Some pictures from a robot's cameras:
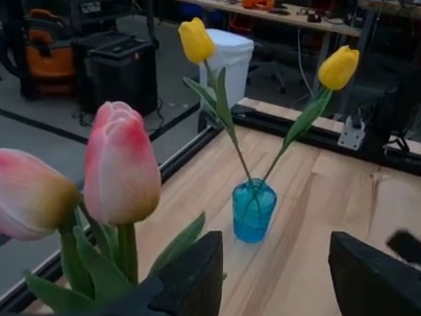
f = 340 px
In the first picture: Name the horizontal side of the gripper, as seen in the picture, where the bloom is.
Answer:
left
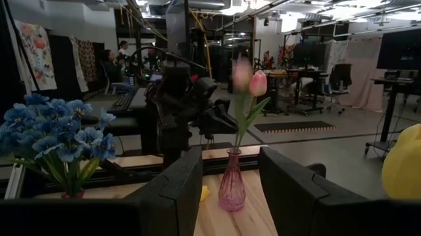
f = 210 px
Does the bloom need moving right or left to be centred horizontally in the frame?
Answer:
right
